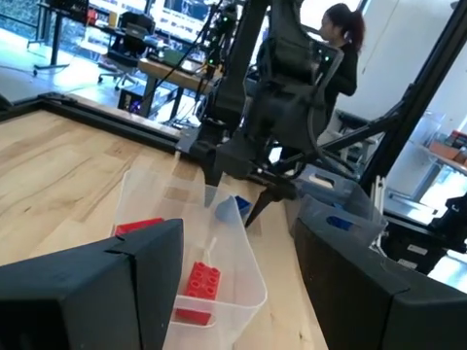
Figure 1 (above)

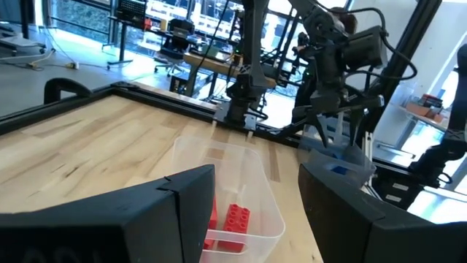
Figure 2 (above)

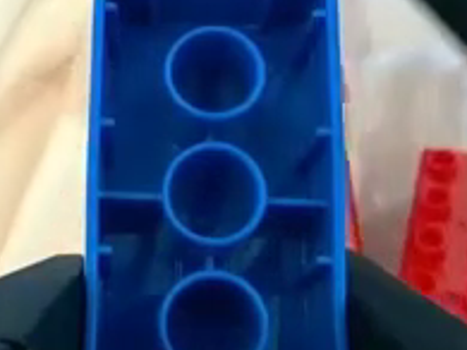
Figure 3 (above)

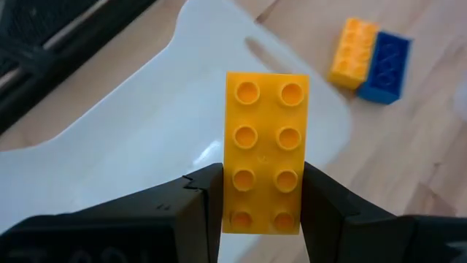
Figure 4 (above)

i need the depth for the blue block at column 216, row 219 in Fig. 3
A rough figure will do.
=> Around 104 mm.
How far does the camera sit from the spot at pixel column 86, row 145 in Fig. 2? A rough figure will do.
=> 427 mm, roughly.
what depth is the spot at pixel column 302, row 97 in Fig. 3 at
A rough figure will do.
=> It's roughly 108 mm from the lens.
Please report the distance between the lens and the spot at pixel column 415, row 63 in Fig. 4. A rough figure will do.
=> Looks like 249 mm.
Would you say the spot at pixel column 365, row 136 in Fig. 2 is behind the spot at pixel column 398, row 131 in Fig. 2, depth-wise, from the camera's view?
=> Nope
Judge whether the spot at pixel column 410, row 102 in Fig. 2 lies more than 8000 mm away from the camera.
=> Nope
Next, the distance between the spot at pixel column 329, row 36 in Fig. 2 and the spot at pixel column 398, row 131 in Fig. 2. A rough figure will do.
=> Roughly 3910 mm.
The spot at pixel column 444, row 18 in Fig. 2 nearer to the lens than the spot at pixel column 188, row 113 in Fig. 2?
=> Nope
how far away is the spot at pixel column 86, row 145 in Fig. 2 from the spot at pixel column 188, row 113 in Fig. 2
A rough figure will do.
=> 311 mm or so.
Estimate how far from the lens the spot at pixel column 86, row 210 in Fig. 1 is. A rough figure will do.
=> The depth is 402 mm.
